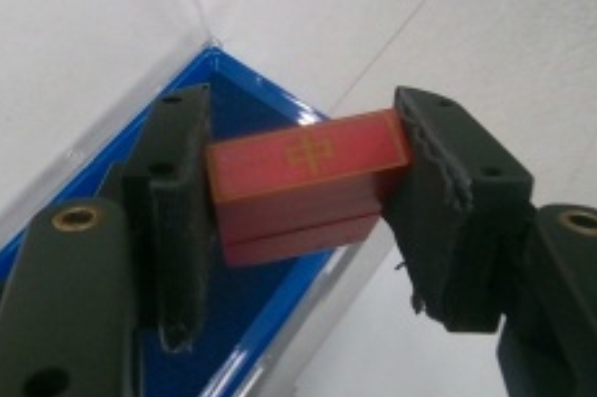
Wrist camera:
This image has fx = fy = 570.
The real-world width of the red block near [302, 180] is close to 3.4 centimeters.
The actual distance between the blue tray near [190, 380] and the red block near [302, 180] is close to 8.8 centimeters.
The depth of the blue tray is 16.1 centimeters.
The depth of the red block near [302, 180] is 9.8 centimeters.
